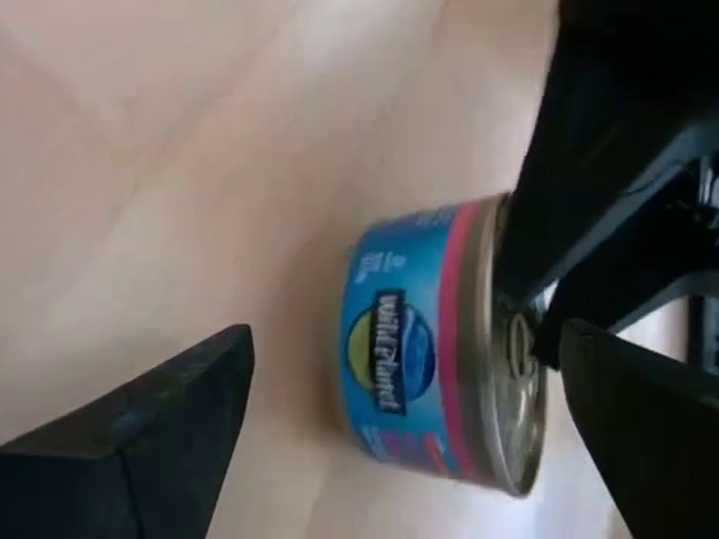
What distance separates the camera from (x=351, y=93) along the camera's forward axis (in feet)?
0.600

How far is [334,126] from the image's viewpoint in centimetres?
17.5

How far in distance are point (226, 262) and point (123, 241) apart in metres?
0.029

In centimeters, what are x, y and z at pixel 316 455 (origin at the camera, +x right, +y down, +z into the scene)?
(-1.4, 5.9, 15.3)

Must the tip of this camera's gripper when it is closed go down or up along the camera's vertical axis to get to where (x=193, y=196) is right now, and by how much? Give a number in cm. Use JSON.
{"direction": "up", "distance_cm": 3.8}

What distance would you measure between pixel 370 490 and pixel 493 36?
0.801ft

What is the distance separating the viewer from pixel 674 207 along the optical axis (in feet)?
0.586

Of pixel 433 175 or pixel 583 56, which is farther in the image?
pixel 433 175

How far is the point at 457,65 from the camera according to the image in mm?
242

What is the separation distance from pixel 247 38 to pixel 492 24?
0.178m

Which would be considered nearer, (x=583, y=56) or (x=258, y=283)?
(x=583, y=56)

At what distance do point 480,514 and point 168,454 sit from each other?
0.600ft

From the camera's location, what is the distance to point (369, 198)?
18.4 centimetres

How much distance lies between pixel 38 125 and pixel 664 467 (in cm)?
13.7

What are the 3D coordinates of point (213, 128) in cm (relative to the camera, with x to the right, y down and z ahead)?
(-4.2, -4.1, 13.9)

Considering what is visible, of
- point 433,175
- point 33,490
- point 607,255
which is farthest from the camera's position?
point 433,175

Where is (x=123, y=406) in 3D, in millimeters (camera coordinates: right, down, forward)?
(-34, 20, 68)

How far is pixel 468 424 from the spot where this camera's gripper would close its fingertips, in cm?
3.2

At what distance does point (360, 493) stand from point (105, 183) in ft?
0.408

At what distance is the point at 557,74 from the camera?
0.128 meters

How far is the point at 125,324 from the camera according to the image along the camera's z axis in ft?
0.379

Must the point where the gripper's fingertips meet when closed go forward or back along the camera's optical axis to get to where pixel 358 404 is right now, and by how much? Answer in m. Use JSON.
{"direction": "forward", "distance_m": 0.030}

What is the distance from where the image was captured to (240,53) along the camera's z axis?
148mm

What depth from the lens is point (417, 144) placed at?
0.210 metres

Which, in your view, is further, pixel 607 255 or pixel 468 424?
pixel 607 255

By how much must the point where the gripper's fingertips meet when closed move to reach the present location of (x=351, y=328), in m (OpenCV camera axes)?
(-0.010, -0.001, 0.031)

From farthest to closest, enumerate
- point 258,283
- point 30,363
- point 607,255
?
point 607,255 > point 258,283 > point 30,363
